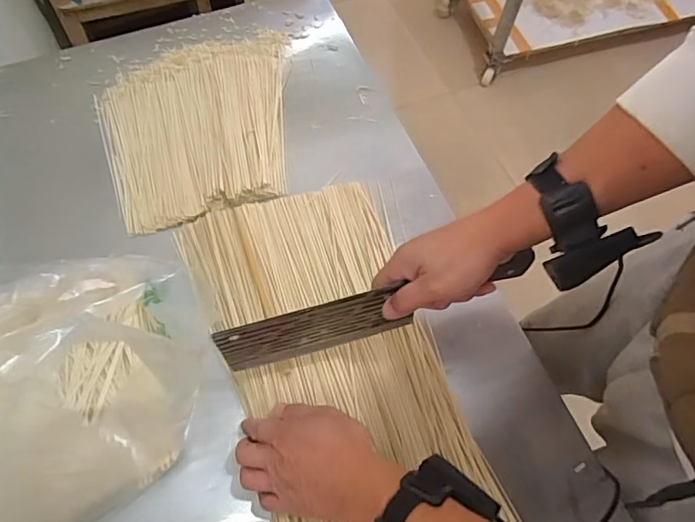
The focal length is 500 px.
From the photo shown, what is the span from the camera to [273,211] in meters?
0.652

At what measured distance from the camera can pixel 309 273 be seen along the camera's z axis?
610 mm

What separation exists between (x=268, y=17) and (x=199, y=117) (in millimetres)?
257

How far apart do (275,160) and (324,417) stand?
364 millimetres

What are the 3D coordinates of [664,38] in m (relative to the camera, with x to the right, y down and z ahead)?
(1.115, -0.786, 1.799)

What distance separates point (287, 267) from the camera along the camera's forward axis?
61.4cm

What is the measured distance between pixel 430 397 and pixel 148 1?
1.291 metres

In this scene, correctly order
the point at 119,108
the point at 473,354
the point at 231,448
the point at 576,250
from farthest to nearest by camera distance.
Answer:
the point at 473,354 > the point at 119,108 > the point at 231,448 > the point at 576,250

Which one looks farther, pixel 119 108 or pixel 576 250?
pixel 119 108

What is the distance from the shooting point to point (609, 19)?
1.744 meters

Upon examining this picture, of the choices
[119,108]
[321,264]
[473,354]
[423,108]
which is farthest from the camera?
[423,108]

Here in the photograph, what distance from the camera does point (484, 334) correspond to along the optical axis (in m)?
0.830

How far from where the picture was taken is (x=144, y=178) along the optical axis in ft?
2.193

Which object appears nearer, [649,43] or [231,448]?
[231,448]

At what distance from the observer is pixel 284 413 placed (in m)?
0.510

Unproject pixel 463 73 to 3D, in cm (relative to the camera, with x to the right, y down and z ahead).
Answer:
(41.2, -66.9, 179.4)

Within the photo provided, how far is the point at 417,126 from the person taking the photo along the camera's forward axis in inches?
62.89

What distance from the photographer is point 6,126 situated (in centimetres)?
70.4

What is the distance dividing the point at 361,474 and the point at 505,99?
159.4cm

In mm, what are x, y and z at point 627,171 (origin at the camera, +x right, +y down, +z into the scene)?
(207, -67, 381)

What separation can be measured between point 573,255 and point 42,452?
504 mm

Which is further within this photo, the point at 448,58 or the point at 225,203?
the point at 448,58

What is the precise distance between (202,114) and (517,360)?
608 mm
